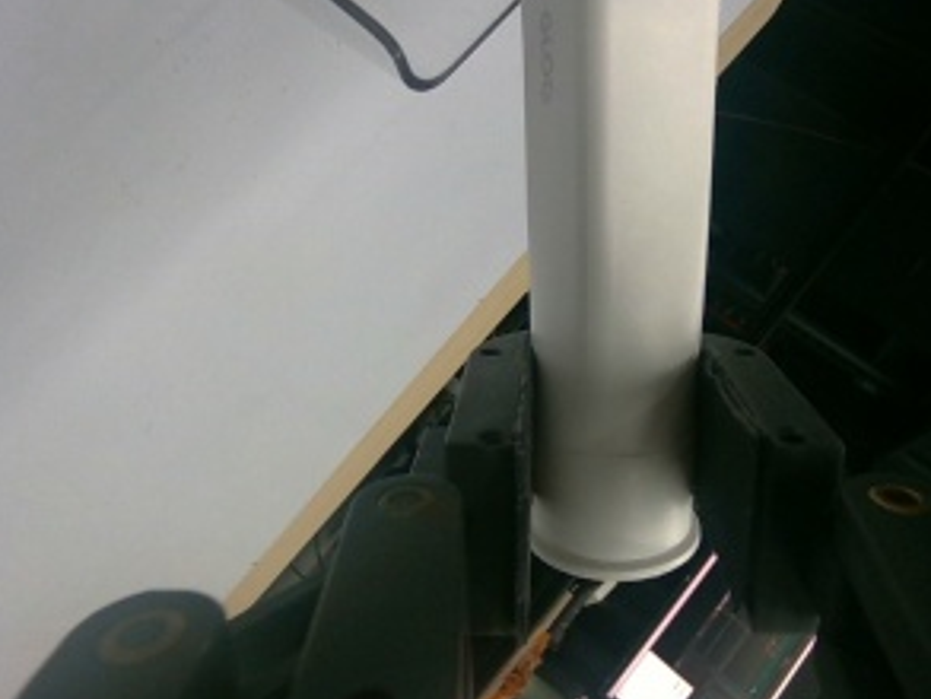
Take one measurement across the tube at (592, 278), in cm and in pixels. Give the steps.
Actual size ≈ 2.1 cm
Opposite edges: (532, 278), (703, 278)
Apparent size = 703 - 532 = 171 px
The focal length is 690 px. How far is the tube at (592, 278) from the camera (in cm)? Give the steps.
Depth = focal length · actual size / apparent size = 690 · 2.1 / 171 = 8.5 cm
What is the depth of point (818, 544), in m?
0.074
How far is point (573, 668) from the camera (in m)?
1.492
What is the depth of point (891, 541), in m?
0.061
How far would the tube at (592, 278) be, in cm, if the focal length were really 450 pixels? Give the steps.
Depth = focal length · actual size / apparent size = 450 · 2.1 / 171 = 5.5 cm
